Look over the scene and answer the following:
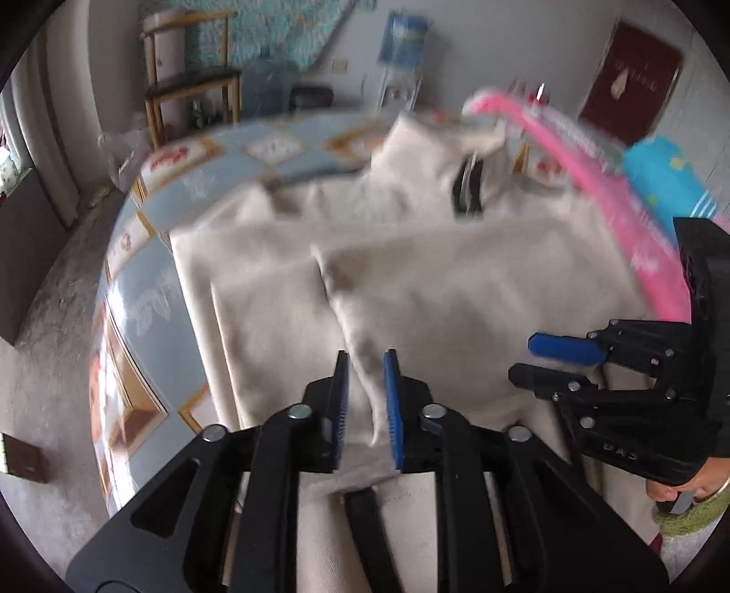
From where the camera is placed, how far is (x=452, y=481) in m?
0.051

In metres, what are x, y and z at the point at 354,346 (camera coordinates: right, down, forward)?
(-0.007, 0.029, 0.148)

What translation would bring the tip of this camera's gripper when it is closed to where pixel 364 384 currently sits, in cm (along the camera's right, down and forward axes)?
(-0.1, 1.3, 0.9)

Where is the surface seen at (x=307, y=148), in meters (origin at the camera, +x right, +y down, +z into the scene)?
(-0.073, -0.173, 0.305)

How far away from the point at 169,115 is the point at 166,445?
1.642 m

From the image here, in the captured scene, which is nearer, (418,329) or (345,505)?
(345,505)

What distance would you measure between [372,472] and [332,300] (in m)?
0.098

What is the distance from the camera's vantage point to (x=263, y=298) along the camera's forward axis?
15.6 centimetres

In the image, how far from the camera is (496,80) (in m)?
1.582

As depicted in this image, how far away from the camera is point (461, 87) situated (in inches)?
63.39

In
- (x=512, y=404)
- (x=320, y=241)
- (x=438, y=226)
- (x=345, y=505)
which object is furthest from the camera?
(x=438, y=226)

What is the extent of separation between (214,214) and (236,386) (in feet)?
0.485

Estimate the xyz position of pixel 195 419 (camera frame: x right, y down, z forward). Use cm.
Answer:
(-9.9, 7.4, 12.7)

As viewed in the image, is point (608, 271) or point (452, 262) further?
point (608, 271)

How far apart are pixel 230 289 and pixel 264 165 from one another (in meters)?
0.184

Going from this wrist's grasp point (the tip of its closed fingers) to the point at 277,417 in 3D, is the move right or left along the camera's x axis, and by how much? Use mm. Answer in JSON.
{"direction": "left", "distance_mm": 26}

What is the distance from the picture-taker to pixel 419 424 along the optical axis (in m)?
0.076

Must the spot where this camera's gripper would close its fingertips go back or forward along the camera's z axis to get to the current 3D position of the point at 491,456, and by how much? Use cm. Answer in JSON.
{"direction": "back", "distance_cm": 6.6}

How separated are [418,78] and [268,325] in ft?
5.943

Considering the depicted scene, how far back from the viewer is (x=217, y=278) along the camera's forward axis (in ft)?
0.529

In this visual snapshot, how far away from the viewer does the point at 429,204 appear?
26.3 centimetres

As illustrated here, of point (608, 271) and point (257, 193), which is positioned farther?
point (608, 271)

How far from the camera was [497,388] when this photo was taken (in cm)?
15.8

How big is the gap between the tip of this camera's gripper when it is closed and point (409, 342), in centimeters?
3.8

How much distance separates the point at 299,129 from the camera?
33.6cm

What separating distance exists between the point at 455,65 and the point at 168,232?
215.7 cm

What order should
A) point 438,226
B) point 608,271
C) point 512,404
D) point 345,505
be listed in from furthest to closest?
point 608,271 > point 438,226 > point 512,404 > point 345,505
